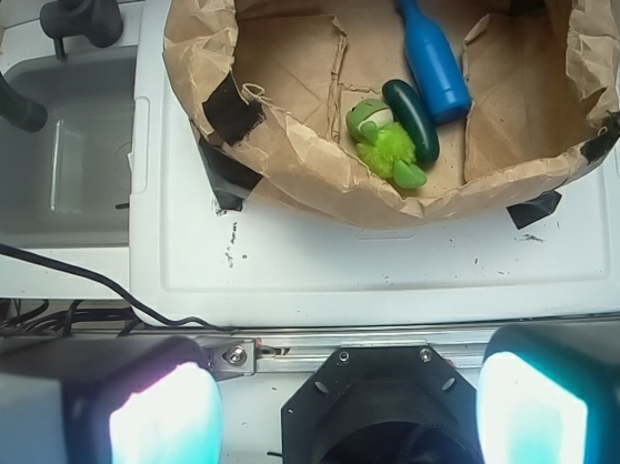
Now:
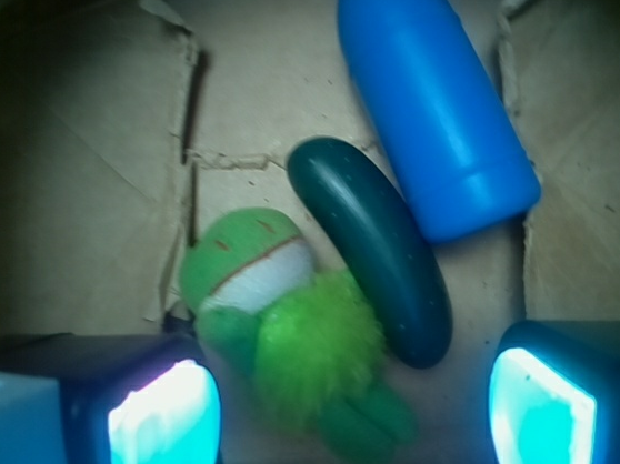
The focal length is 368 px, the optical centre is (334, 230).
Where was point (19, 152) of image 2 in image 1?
[255, 73]
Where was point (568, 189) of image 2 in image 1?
[485, 111]
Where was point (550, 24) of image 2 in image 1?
[483, 48]
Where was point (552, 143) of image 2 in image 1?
[480, 93]
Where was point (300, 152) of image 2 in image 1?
[388, 83]
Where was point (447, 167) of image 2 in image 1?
[440, 89]
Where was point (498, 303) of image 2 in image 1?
[456, 151]
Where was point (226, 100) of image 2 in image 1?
[354, 64]
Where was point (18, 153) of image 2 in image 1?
[254, 74]
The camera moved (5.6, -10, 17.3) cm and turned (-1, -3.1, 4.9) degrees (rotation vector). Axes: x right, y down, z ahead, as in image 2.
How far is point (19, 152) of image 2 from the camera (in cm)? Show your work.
Match in image 1: (255, 73)
Lens distortion: too large to triangulate
Depth: about 12.5 cm
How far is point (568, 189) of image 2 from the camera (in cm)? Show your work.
Match in image 1: (485, 111)
Lens distortion: too large to triangulate
Depth: about 11.0 cm
